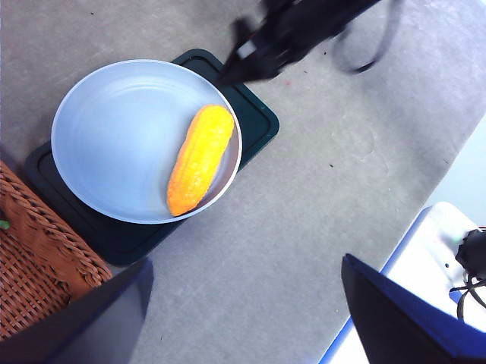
**Fingertips to the brown wicker basket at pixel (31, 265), what's the distance?**
Approximately 30 cm

**Is the yellow-orange corn within 3 cm of the gripper's line of approach? (yes/no)**
No

**my fingertips and the flat black tray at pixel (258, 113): how far apart?**
Approximately 36 cm

**Distance between end-effector fingertips and the light blue plate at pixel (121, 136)?**
Approximately 33 cm

**what's the forward distance to the yellow-orange corn from the fingertips along the gripper's pointing direction**
Approximately 24 cm

